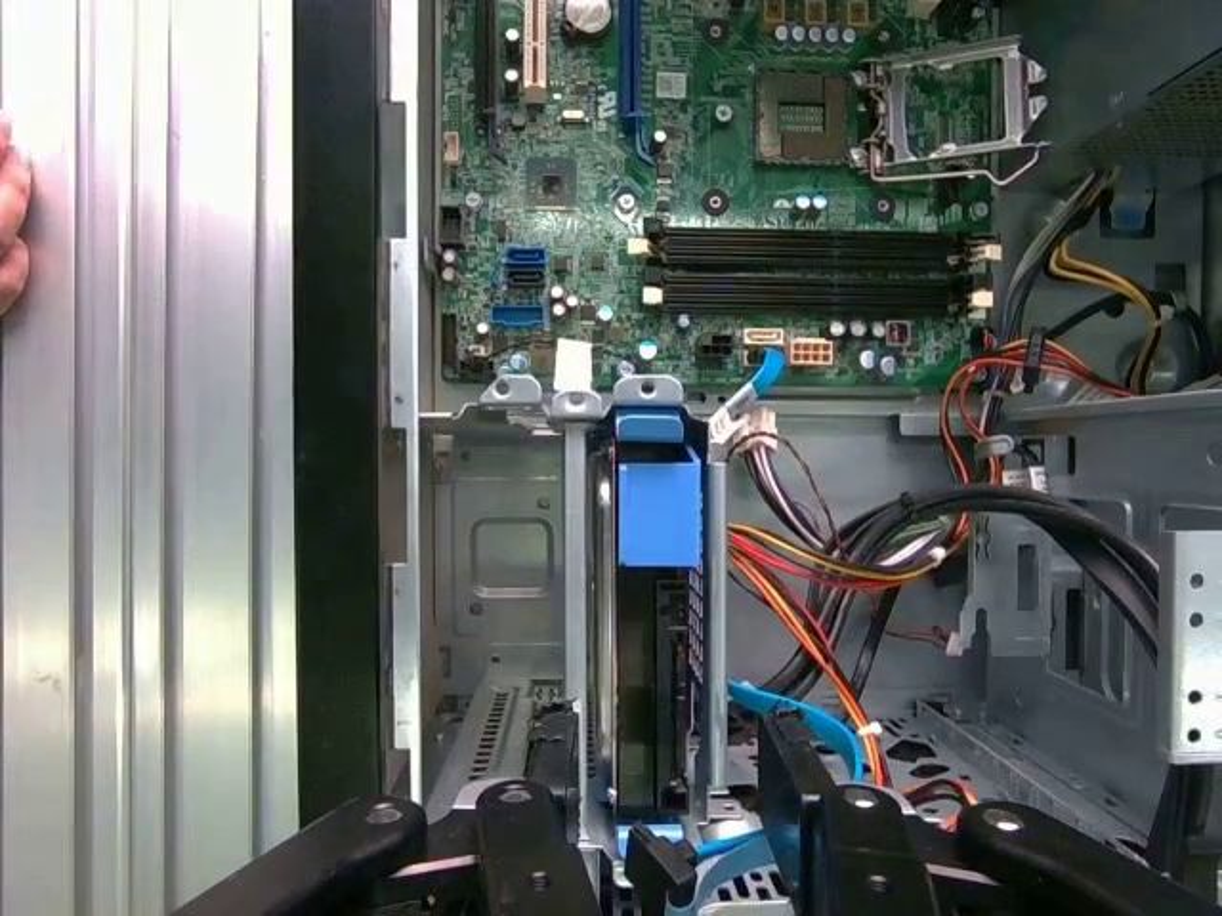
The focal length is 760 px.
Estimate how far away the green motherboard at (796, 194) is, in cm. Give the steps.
Actual size ≈ 24.3 cm
Edge pixels: (442, 194), (991, 194)
Size in the image = 991 − 442 = 549 px
Distance = focal length × actual size ÷ size in the image = 760 × 24.3 ÷ 549 = 33.6 cm
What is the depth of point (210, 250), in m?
0.338
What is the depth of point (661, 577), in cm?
19.4
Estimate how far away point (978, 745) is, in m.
0.288
